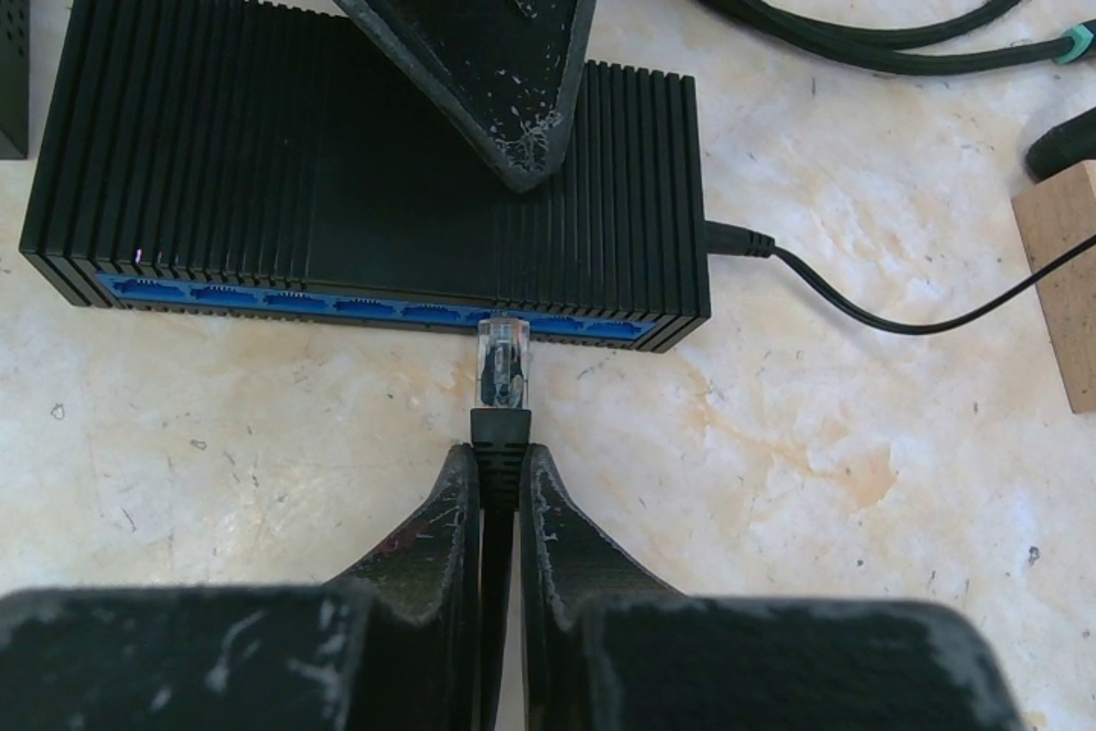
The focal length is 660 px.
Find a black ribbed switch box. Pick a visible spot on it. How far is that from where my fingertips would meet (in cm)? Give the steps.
Where the fingertips would meet: at (508, 461), depth ≈ 14.9 cm
Black ribbed switch box: at (267, 186), depth ≈ 13.4 cm
Ahead = object depth - fingertip depth = 13.4 - 14.9 = -1.5 cm
Right of the fingertips ≈ -4.9 cm
Down from the fingertips ≈ -5.8 cm
Straight-line distance = √(ahead² + right² + down²) = √((-1.5)² + (-4.9)² + (-5.8)²) = 7.7 cm
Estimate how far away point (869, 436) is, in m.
0.185
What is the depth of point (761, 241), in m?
0.177
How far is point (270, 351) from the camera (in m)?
0.151
